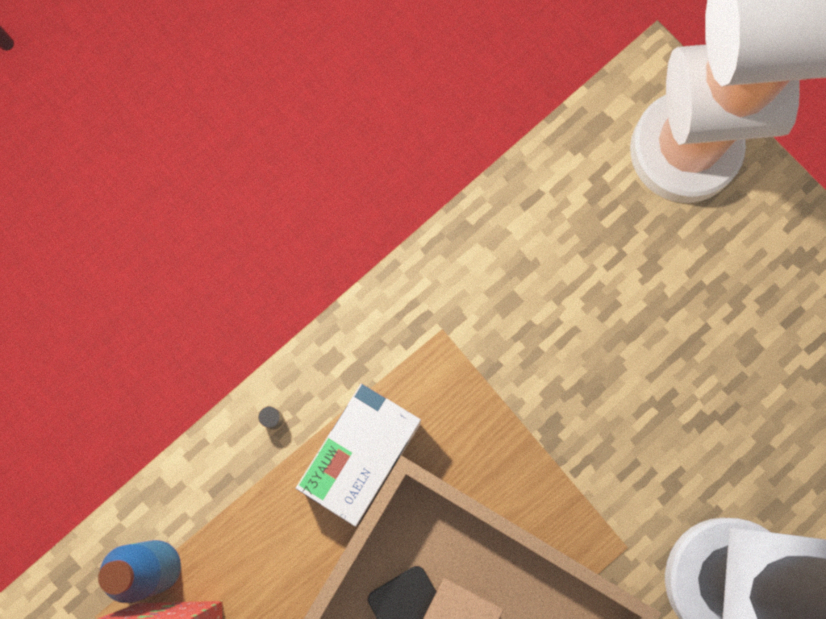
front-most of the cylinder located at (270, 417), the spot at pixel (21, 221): the cylinder located at (270, 417)
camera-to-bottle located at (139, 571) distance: 104.5 centimeters
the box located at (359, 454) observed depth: 112.9 centimeters
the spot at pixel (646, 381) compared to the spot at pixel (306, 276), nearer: the spot at pixel (646, 381)
